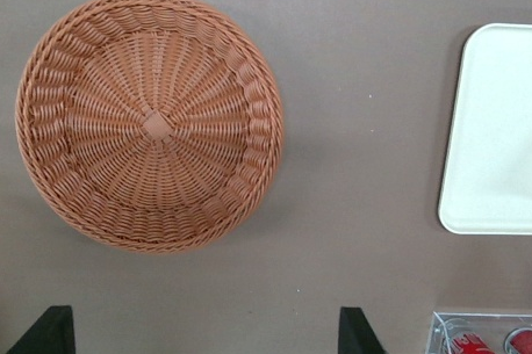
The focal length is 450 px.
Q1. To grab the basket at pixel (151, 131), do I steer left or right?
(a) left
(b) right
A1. (a)

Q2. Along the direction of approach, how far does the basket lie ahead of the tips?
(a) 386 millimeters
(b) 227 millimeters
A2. (a)

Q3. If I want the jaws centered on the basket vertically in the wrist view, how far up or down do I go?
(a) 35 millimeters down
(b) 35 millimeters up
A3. (b)

